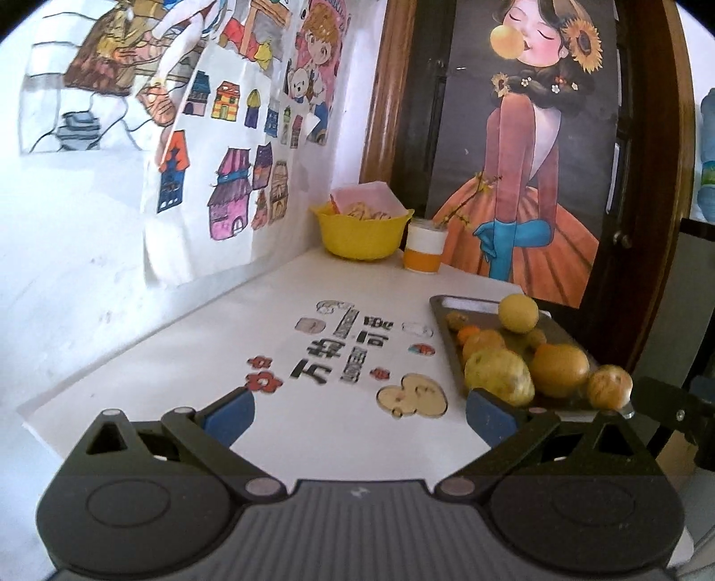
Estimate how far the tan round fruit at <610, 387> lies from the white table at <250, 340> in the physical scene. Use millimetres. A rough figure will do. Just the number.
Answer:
355
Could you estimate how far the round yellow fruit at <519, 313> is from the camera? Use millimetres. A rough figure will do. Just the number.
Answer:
413
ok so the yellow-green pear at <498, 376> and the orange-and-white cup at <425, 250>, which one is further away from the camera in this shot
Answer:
orange-and-white cup
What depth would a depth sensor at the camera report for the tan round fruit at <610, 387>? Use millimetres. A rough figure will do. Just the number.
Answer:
239
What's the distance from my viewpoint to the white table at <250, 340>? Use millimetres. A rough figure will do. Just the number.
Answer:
316
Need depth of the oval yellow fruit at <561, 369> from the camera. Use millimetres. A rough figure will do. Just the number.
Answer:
265
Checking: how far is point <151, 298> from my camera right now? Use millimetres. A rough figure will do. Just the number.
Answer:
278
